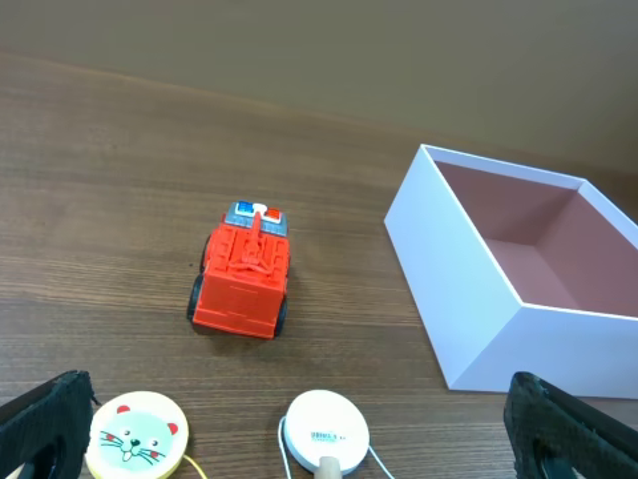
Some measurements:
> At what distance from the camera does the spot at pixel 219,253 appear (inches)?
The spot at pixel 219,253 sits about 9.8 inches away.
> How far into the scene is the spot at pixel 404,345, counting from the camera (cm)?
32.8 centimetres or so.
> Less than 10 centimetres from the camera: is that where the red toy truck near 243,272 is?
No
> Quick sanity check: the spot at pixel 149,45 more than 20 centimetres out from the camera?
Yes
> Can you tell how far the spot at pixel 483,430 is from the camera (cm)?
Around 29.0 centimetres.
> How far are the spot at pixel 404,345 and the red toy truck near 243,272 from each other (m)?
~0.149 metres
